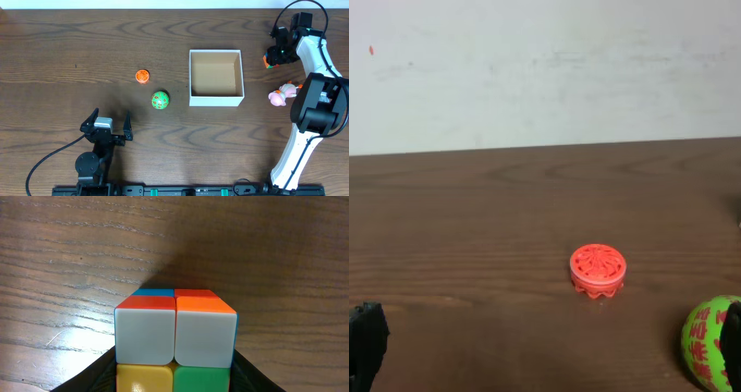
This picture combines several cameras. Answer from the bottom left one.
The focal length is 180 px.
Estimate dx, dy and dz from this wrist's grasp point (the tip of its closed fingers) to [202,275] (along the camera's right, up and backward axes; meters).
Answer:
(0.020, 0.047, -0.024)

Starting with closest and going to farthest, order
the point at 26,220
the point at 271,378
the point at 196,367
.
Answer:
the point at 196,367 → the point at 26,220 → the point at 271,378

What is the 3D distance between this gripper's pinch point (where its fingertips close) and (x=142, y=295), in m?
0.04

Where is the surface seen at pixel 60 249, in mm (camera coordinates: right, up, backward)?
(-73, 29, -115)

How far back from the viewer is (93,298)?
121mm

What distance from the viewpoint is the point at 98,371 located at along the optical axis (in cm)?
6.7

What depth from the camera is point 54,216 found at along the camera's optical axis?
0.11 m

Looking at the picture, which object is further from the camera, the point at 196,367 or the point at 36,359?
the point at 36,359

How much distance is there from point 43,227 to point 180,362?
0.12 meters

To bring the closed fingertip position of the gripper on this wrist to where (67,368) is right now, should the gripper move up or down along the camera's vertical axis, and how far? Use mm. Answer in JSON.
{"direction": "down", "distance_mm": 21}

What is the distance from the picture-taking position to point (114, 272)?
118 millimetres

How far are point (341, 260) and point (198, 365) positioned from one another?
0.12 meters

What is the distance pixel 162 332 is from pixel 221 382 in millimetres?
35

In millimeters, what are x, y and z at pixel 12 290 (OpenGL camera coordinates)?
(-109, 2, -120)

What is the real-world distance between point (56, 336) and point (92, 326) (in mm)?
27

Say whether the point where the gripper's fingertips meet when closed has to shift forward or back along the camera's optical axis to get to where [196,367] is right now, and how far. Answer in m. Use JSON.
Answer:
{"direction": "back", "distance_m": 0.019}

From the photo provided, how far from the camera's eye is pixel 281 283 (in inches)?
4.72

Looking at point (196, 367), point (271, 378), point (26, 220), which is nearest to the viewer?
point (196, 367)

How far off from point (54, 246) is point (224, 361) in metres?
0.12

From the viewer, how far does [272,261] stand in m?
0.12

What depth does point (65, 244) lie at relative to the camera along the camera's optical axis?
4.50 inches

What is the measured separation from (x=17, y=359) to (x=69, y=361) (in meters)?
0.04

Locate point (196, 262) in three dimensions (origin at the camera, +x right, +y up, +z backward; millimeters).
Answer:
(16, 20, -117)

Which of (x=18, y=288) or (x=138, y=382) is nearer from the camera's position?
(x=138, y=382)

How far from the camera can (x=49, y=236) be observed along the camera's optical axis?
113 millimetres

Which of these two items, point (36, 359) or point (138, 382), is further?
point (36, 359)

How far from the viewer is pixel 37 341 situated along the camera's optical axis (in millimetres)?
126
